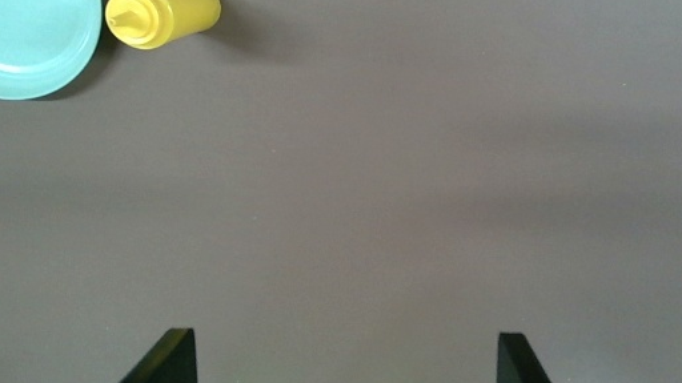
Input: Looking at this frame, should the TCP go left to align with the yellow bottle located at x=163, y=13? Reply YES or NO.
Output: YES
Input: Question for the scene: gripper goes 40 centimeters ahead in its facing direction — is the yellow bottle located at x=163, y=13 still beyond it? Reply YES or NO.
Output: NO
